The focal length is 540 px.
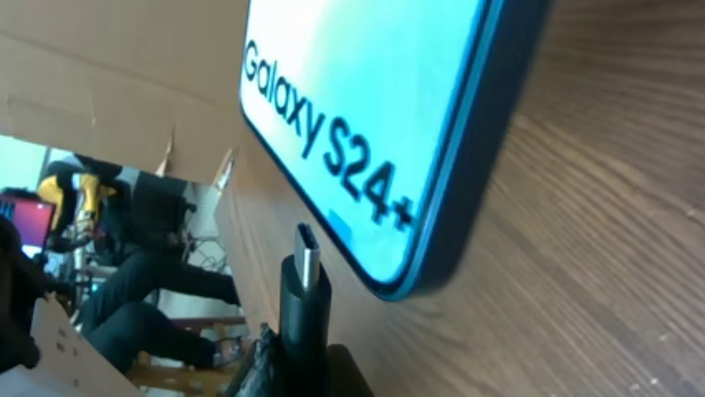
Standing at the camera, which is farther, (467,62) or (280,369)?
(280,369)

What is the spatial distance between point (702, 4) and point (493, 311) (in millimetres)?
224

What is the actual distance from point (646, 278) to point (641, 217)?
34mm

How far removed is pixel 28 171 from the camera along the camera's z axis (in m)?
3.105

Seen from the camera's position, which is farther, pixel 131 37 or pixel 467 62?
pixel 131 37

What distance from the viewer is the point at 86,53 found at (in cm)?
70.4

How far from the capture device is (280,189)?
0.706 meters

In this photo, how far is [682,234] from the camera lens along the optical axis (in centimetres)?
29.1

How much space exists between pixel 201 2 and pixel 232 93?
0.144m

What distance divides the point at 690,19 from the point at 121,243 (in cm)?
306.7

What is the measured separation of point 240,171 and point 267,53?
758mm

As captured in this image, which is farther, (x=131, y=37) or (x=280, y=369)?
(x=131, y=37)

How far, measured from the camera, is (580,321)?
33.0 cm

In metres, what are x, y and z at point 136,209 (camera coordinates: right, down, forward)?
(-1.297, 0.064, 3.148)

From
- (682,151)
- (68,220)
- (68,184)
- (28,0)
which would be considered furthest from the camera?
(68,184)

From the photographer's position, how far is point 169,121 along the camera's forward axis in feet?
2.623

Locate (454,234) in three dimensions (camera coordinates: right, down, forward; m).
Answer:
(0.012, 0.004, 0.063)

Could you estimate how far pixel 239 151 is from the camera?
87.3 centimetres

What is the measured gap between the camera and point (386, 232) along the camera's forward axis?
67 millimetres

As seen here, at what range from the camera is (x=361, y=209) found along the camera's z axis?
0.073m

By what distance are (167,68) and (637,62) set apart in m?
0.622

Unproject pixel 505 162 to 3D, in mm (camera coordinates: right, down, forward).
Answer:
(111, -27, 401)

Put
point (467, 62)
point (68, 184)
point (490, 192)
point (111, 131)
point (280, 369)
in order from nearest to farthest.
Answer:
point (467, 62), point (280, 369), point (490, 192), point (111, 131), point (68, 184)
